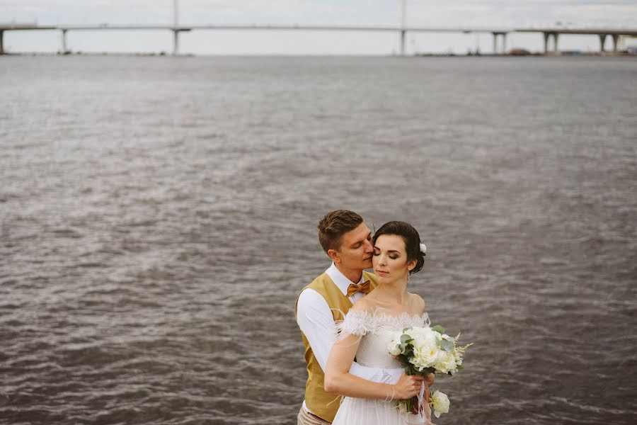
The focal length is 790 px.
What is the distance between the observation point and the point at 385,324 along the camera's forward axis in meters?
4.06

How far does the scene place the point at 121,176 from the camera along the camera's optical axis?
27.1m

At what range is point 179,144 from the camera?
3594 centimetres

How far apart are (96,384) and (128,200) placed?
1246 centimetres

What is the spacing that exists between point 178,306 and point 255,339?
6.53 ft

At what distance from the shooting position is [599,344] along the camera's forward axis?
12.0 meters

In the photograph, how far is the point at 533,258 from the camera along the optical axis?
16.3 meters

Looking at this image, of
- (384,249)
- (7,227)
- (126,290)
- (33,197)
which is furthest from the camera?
(33,197)

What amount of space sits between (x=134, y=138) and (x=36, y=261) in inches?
906

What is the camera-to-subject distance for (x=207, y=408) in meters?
9.95

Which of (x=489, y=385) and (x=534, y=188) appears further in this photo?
(x=534, y=188)

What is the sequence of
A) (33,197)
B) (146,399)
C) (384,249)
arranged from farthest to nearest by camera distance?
(33,197) > (146,399) > (384,249)

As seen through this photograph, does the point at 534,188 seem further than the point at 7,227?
Yes

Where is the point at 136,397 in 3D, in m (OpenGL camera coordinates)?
(-2.33, -2.37, -10.12)

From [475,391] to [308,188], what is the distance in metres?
14.6

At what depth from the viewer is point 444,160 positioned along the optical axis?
3097cm

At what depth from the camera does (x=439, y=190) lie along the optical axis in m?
24.5

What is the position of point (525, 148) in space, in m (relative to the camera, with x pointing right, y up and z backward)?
(9.25, 2.86, -35.28)

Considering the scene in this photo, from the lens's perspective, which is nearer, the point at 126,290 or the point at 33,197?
the point at 126,290

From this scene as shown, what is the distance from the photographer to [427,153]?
3316cm

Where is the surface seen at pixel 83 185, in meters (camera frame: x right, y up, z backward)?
(-7.52, 0.87, -25.23)

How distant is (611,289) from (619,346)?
8.88ft

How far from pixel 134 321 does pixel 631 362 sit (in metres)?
7.57
